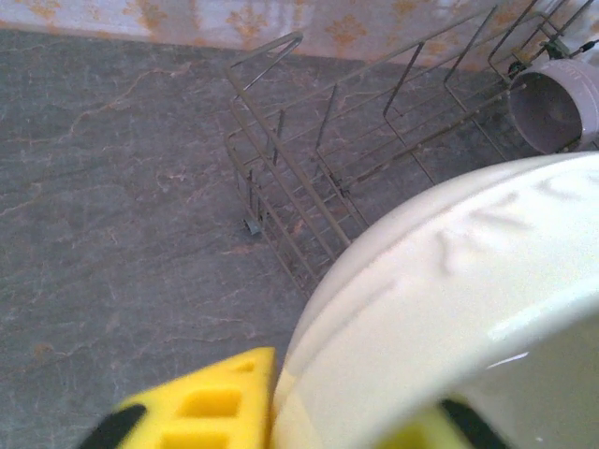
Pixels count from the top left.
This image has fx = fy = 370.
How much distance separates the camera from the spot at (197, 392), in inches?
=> Estimated at 2.8 in.
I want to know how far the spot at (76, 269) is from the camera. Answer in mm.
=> The depth is 426 mm.
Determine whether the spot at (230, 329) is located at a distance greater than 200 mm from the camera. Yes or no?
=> yes
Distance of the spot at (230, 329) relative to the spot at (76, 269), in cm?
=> Somewhere around 19.4 cm.
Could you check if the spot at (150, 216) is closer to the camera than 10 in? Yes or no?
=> no
